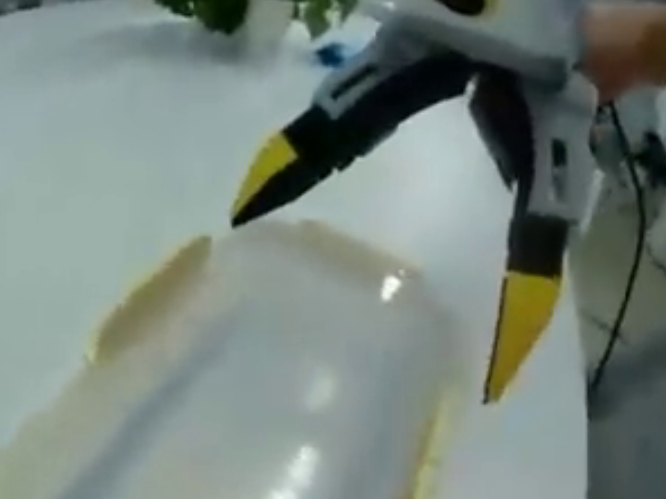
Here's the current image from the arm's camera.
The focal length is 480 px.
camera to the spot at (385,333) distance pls 11.6 inches or so.
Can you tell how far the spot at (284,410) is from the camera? 8.9 inches from the camera.
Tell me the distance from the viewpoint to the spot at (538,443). Around 10.4 inches.
